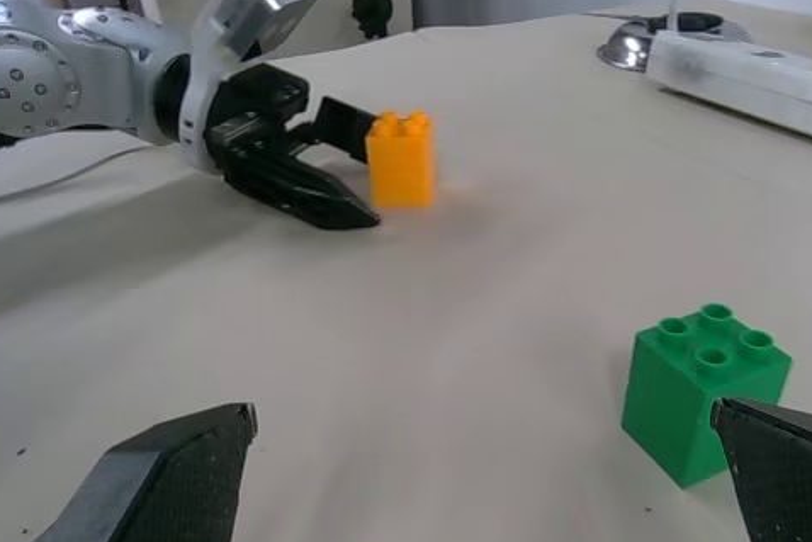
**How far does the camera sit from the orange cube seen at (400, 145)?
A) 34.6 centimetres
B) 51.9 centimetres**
A

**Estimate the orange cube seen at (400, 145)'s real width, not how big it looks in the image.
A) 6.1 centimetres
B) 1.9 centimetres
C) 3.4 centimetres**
C

